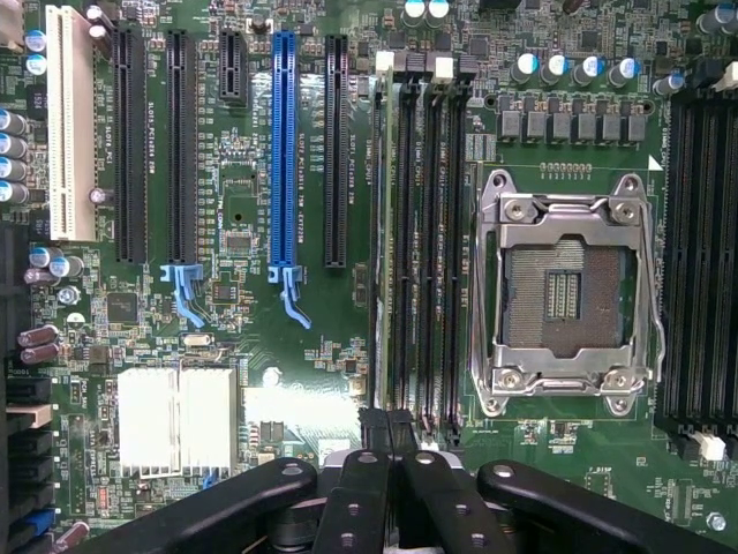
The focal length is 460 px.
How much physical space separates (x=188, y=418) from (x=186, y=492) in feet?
0.122

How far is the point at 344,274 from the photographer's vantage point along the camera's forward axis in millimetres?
187

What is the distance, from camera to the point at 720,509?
199mm

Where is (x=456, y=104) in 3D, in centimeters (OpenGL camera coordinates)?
(3.5, 7.1, -18.0)

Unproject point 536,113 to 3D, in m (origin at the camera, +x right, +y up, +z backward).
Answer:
(0.068, 0.068, -0.181)

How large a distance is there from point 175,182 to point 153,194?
1.1cm

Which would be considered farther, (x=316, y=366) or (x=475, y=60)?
(x=316, y=366)

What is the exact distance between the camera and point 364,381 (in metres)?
0.190

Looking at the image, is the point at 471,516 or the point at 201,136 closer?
the point at 471,516

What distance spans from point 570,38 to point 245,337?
18.2 cm

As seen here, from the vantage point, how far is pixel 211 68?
18.1cm

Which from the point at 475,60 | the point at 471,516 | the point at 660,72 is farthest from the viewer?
the point at 660,72

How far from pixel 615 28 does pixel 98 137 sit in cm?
21.6

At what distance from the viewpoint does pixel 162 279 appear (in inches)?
6.76

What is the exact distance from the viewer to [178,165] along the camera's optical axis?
7.12 inches

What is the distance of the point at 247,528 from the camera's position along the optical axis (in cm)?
8.8

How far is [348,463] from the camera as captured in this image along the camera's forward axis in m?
0.106
